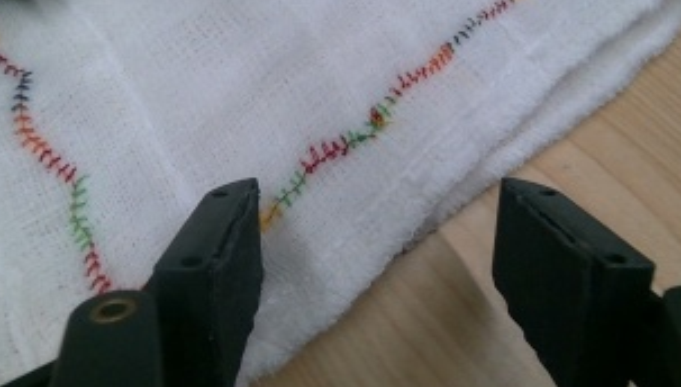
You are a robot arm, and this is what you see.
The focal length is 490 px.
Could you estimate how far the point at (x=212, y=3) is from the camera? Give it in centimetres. 13.0 cm
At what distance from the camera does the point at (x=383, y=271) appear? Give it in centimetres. 11.4 cm
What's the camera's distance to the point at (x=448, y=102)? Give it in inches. 5.0 in
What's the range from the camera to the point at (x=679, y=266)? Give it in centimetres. 12.0 cm
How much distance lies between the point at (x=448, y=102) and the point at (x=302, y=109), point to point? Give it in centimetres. 3.8 cm
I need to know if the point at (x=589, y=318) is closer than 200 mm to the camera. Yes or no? Yes
